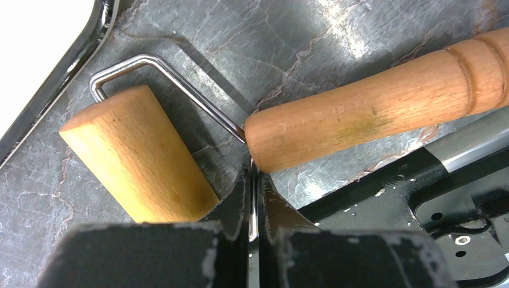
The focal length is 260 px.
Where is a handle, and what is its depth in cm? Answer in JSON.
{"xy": [446, 86], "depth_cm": 9.4}
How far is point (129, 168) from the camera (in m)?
0.111
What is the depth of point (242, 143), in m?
0.141
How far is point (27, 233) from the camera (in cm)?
19.1
